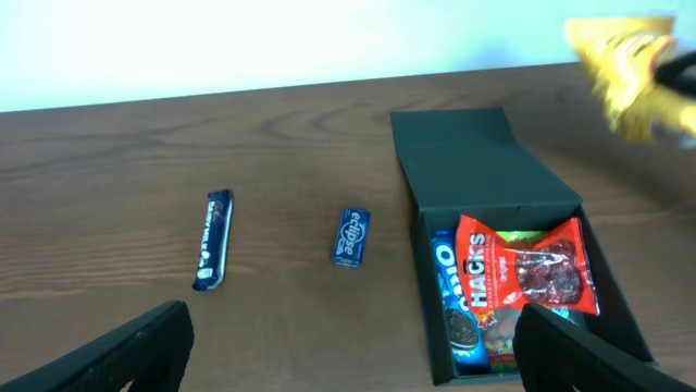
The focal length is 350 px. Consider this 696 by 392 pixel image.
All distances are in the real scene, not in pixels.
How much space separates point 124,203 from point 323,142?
314 mm

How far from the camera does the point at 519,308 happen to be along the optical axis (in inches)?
15.85

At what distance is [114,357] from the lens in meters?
0.07

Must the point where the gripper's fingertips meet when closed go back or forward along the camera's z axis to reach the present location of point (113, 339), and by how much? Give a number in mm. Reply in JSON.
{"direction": "back", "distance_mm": 26}

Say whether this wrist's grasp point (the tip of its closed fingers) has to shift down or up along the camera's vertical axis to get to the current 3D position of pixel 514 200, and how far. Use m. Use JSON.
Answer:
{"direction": "up", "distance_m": 0.028}

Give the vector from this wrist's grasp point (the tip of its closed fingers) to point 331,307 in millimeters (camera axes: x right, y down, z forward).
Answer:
(-23, 105, 344)

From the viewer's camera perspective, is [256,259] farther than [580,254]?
Yes

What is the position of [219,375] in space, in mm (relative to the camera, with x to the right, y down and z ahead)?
(-150, 204, 399)

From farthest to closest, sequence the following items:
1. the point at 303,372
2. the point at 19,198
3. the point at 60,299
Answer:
the point at 19,198
the point at 60,299
the point at 303,372

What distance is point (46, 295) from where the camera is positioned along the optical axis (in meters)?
0.45

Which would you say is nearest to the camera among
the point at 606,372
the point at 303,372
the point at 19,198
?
the point at 606,372

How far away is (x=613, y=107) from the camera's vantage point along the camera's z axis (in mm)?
304

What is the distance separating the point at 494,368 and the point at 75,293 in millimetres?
512

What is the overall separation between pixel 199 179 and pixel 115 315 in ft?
0.70

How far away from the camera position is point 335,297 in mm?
445

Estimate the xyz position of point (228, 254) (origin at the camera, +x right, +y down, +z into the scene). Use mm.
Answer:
(-165, 78, 477)

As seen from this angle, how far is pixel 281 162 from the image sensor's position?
0.56 meters

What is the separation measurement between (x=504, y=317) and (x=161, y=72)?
2.206 ft

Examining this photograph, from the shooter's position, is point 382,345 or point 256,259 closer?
point 382,345

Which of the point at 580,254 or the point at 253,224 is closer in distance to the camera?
the point at 580,254

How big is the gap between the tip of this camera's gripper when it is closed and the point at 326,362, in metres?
0.35

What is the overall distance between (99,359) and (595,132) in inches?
28.15

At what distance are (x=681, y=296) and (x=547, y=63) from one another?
0.47 metres

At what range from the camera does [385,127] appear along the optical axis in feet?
1.96

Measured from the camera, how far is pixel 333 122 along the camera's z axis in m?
0.61

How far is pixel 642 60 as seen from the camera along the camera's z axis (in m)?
0.29

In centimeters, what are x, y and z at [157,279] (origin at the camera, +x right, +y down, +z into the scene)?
(-25.3, 10.9, 45.9)
